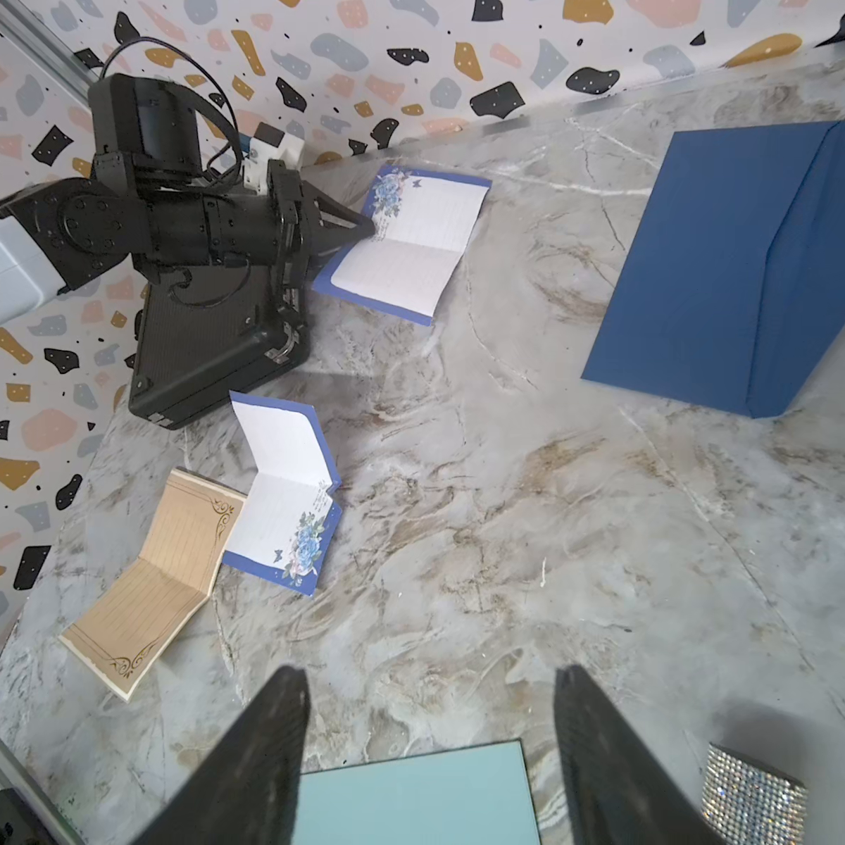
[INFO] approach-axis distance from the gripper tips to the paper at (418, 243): 45 cm
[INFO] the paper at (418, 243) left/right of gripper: left
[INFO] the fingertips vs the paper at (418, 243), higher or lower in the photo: lower
